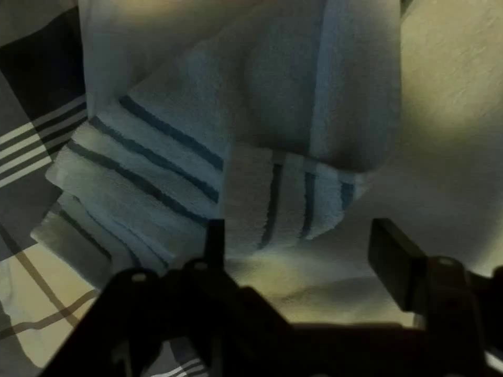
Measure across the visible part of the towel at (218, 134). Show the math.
Physical size ~ 14.7 cm
Edge pixels: (196, 27), (243, 256)
Size in pixels = sqrt((243 - 196)**2 + (256 - 27)**2) = 234 px
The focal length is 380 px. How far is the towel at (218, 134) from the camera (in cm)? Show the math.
Distance = focal length * physical size / size in pixels = 380 * 14.7 / 234 = 23.9 cm
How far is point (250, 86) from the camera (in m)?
0.23
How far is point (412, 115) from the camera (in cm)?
24.4
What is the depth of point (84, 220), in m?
0.31
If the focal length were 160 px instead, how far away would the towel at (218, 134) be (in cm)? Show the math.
Distance = focal length * physical size / size in pixels = 160 * 14.7 / 234 = 10.1 cm
